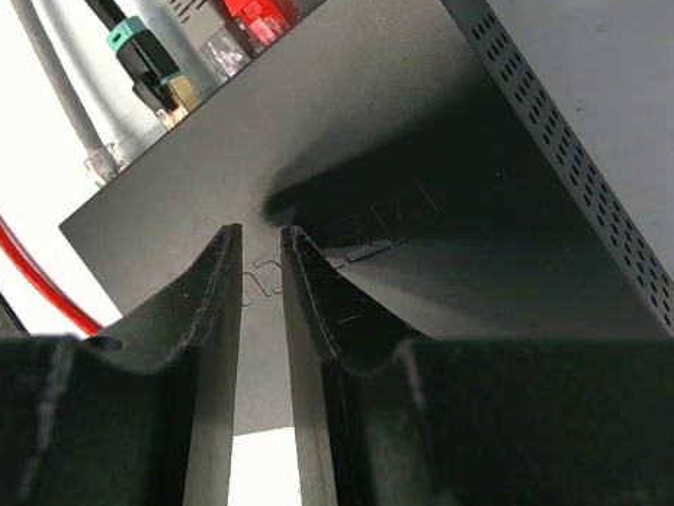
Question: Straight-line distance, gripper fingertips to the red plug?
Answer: 6.0 cm

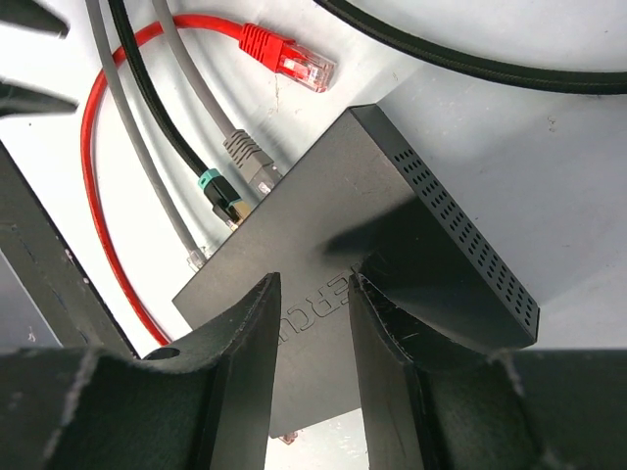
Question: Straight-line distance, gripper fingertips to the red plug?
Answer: 9.4 cm

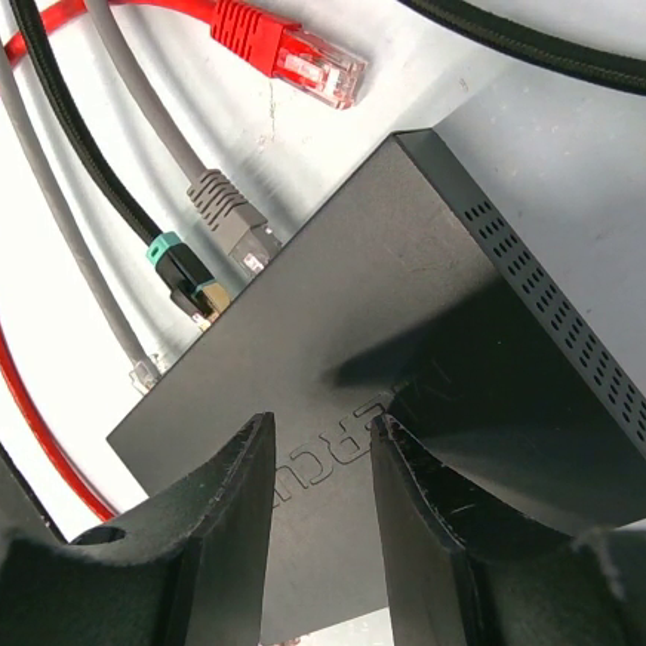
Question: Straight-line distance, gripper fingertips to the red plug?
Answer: 9.9 cm

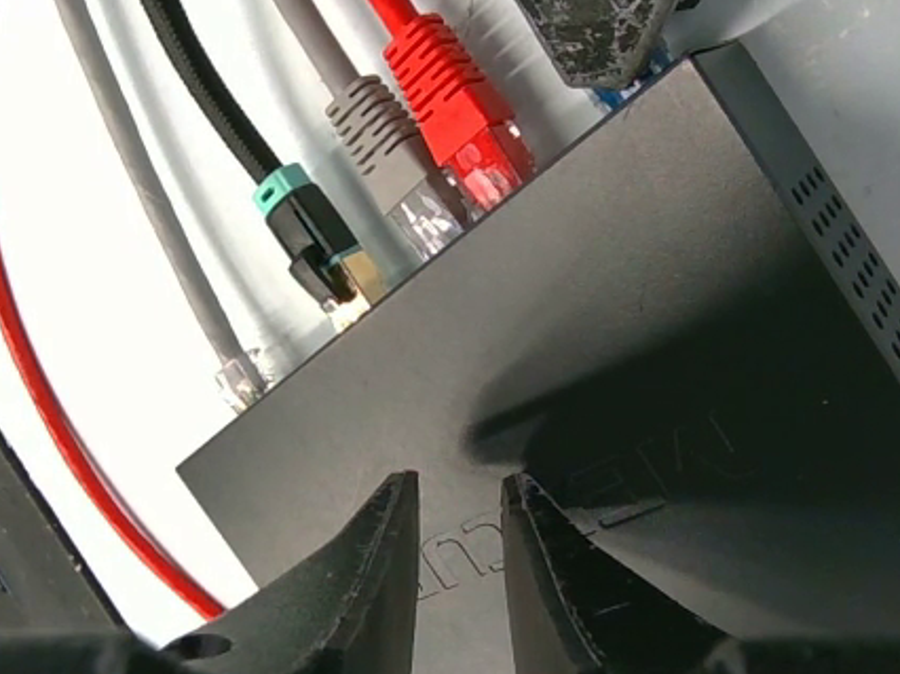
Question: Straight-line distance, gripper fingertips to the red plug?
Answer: 6.4 cm

